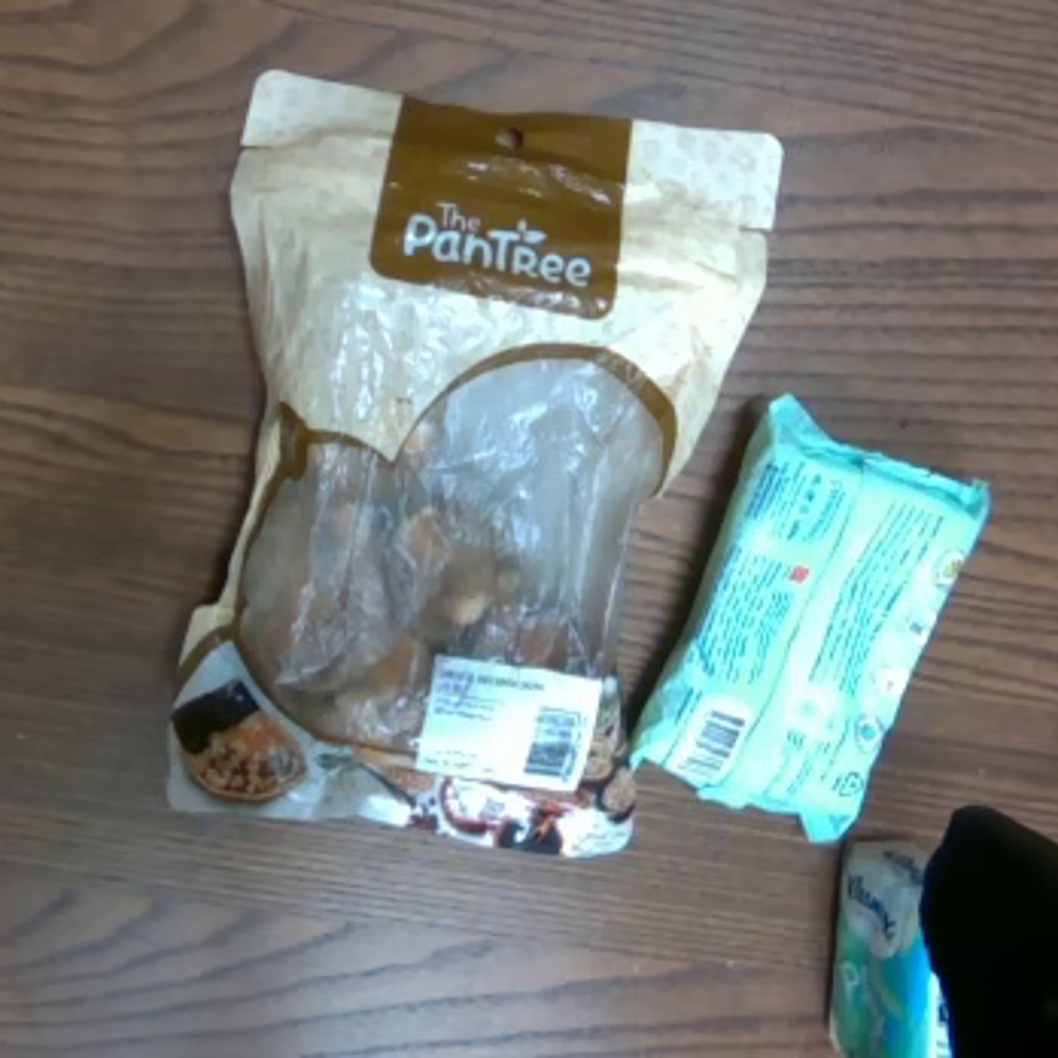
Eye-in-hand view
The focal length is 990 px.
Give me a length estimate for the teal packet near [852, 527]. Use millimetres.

117

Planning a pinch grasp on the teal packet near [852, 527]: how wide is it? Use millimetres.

71

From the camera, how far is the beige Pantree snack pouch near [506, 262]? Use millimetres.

280

